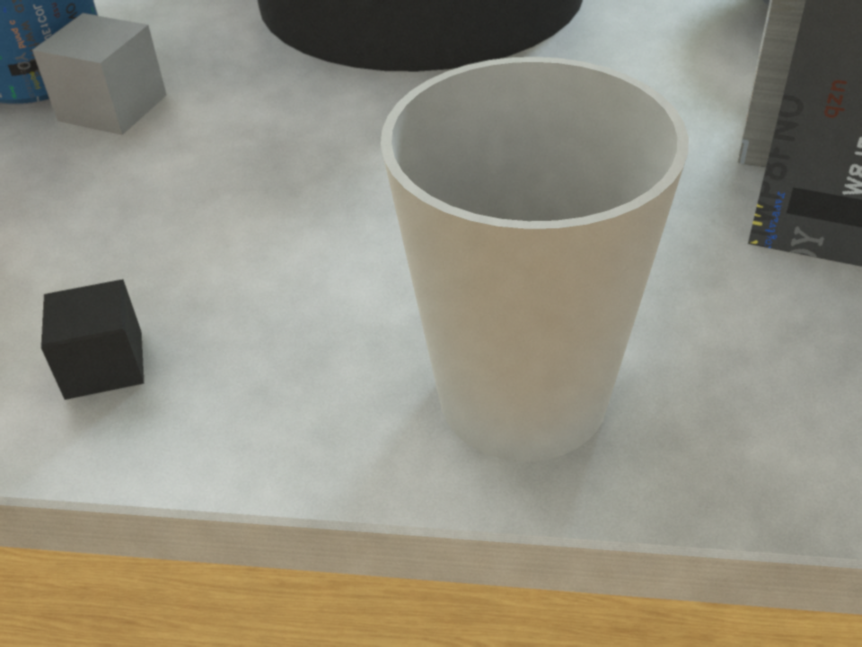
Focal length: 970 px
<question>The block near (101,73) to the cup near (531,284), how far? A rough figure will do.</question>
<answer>approx. 29 cm</answer>
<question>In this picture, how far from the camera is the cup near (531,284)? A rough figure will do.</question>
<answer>approx. 26 cm</answer>
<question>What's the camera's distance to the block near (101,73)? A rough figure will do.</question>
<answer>approx. 46 cm</answer>
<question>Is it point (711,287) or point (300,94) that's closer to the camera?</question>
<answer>point (711,287)</answer>
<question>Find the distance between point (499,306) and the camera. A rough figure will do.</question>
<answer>approx. 27 cm</answer>
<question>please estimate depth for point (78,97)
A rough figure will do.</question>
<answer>approx. 47 cm</answer>
